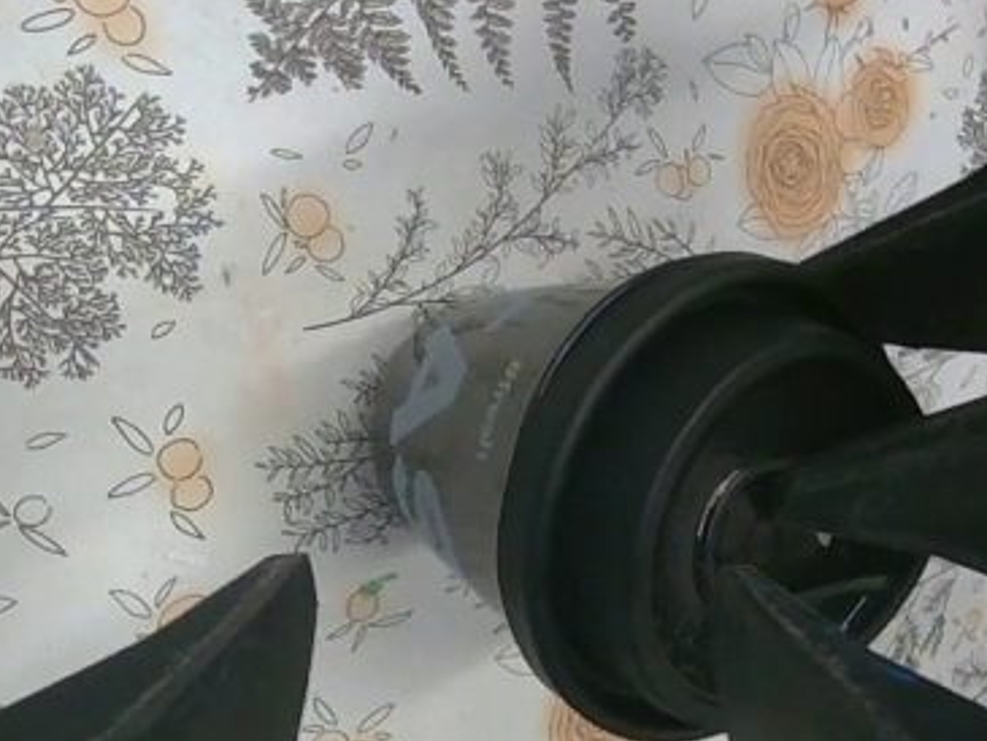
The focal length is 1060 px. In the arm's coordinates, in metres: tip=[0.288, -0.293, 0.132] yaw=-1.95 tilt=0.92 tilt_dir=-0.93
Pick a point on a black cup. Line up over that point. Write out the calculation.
Black cup: at (585, 436)
Where the gripper would land: (240, 482)
Error right in the picture ≈ 0.019 m
Error up in the picture ≈ 0.019 m
Picture right, in the arm's axes = (cos(yaw), sin(yaw)) = (cos(-1.95), sin(-1.95)) = (-0.370, -0.929)
Picture up, in the arm's axes = (-sin(yaw), cos(yaw)) = (0.929, -0.370)
Move = error right * picture right + error up * picture up = 0.019 * (-0.370, -0.929) + 0.019 * (0.929, -0.370) = (0.011, -0.025) m
Goal = tip + move = (0.288, -0.293) + (0.011, -0.025) = (0.299, -0.318) m
Distance to move = sqrt(0.011^2 + (-0.025)^2) = 0.027 m
Lined up to begin with (within 0.02 m)? 0.027 >= 0.02, so no
